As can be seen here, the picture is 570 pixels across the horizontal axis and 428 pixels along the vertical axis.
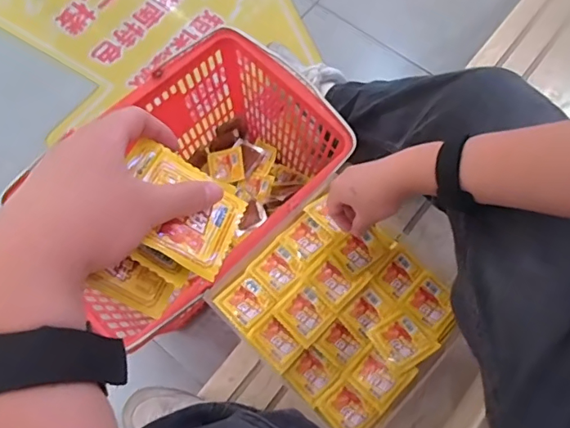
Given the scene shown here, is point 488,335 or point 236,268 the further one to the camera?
point 236,268

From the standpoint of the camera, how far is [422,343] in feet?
1.999

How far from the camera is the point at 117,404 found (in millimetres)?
791

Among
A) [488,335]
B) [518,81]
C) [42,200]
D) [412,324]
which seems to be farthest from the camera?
[412,324]

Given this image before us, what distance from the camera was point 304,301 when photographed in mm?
637

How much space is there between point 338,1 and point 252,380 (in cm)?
85.2

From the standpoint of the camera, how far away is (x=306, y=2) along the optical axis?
1157 mm

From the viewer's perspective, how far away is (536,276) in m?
0.446

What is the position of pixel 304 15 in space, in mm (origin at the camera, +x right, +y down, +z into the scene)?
(47, -472, 1146)

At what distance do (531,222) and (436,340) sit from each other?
22.3 centimetres

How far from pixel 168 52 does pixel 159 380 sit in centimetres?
73.3

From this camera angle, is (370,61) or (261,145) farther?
(370,61)

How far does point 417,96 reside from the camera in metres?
0.666

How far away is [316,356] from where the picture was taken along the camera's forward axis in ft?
2.070

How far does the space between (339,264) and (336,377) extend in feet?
0.488

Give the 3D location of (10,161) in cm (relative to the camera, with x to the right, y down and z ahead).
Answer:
(-58.8, -11.2, 103.7)

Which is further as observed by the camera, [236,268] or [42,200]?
[236,268]

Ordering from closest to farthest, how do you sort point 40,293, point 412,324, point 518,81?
point 40,293
point 518,81
point 412,324

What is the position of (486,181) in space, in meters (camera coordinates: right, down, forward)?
(0.187, -0.030, 0.442)

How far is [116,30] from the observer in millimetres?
1152

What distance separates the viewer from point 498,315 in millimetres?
452

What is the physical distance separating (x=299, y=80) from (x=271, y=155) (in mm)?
232

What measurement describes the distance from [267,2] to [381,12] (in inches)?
10.64
